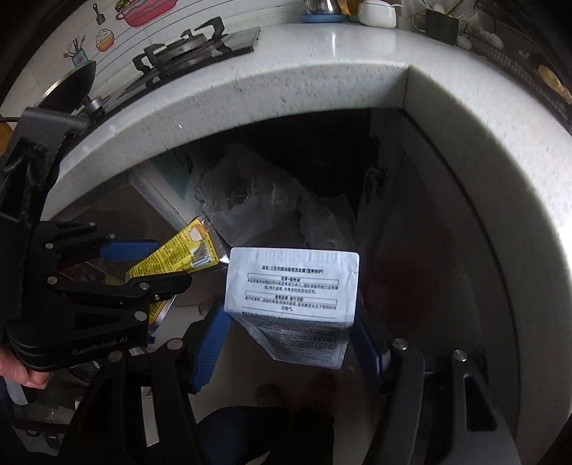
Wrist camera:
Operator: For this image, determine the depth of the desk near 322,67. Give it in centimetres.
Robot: 13.2 centimeters
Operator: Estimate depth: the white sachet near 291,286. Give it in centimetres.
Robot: 9.5 centimeters
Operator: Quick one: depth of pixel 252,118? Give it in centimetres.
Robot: 16.9 centimeters
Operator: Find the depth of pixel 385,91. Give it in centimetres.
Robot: 14.5 centimeters
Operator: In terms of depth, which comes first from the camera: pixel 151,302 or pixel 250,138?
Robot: pixel 151,302
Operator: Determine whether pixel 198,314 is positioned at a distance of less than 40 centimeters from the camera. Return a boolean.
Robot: false
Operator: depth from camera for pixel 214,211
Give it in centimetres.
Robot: 40.9 centimeters
